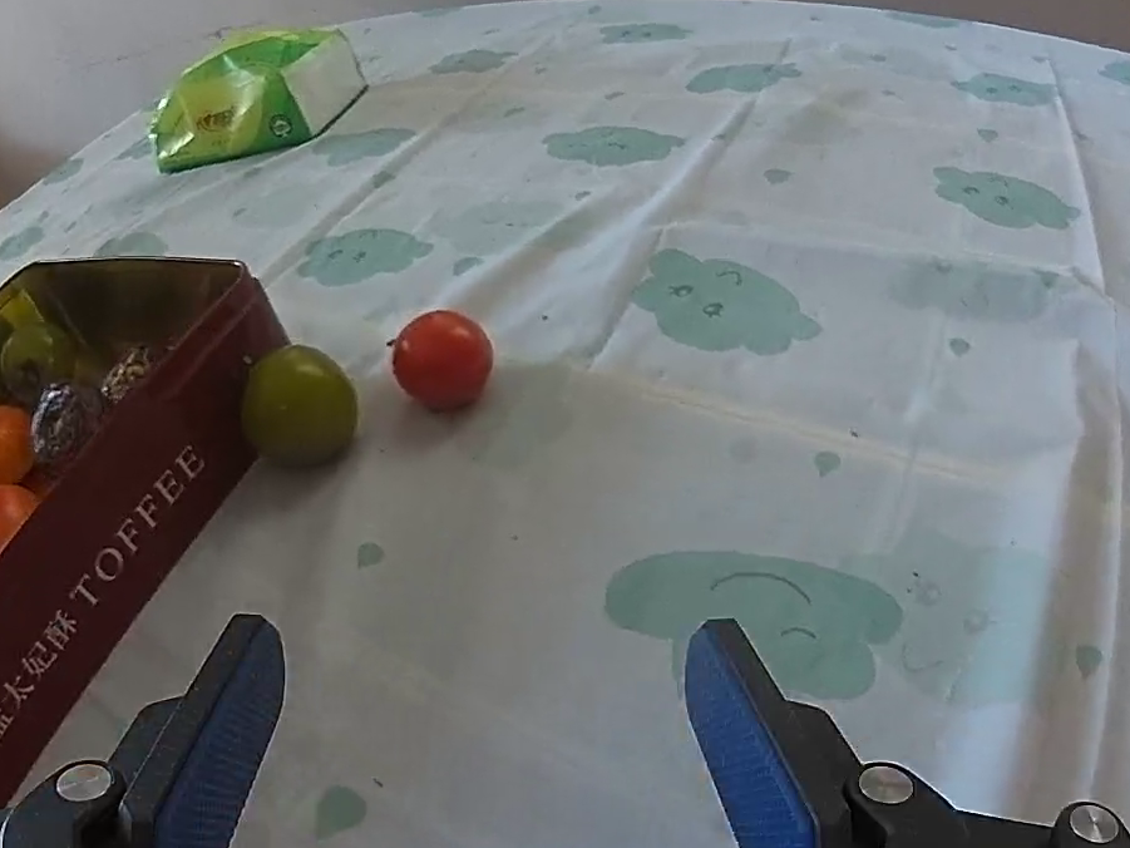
Q1. Compare the depth of the round table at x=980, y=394 and the green tissue pack; which is closer to the camera? Answer in JSON.
A1. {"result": "round table"}

Q2. Compare the depth of the green tomato at x=299, y=403 and the gold-lined red tin; which is closer to the camera? Answer in JSON.
A2. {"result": "gold-lined red tin"}

Q3. Edge to edge, how wide is the red tomato at x=440, y=359 (cm)? Round it. Answer in JSON.
A3. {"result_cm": 3}

Q4. What distance is the red tomato at x=440, y=359 from the camera at (cm)? Round it. Answer in JSON.
A4. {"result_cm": 23}

